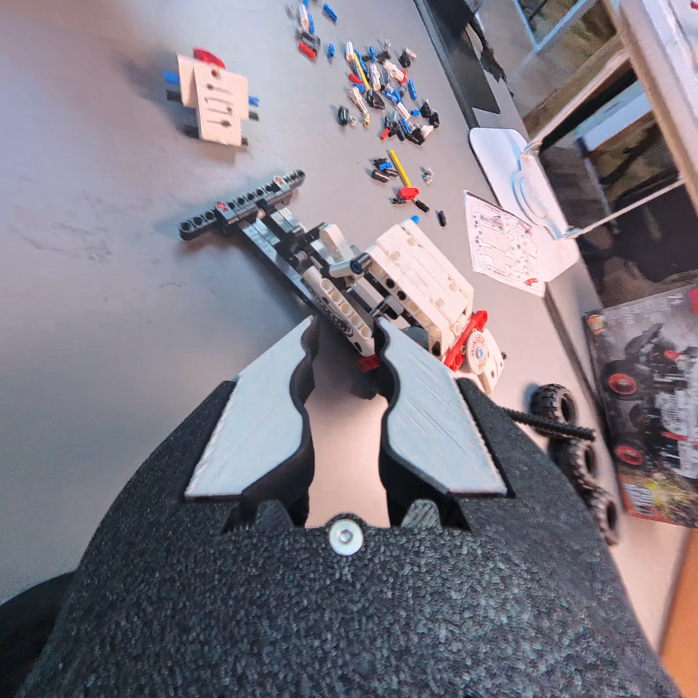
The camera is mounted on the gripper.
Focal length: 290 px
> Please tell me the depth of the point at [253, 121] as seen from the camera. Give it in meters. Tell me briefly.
Close to 0.221 m.
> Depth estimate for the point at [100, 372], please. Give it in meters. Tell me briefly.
Maybe 0.141 m.
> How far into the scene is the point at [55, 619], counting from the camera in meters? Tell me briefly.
Around 0.104 m.
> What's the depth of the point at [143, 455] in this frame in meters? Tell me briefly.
I'd estimate 0.142 m.
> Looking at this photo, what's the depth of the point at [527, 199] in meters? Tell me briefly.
0.401 m or so.
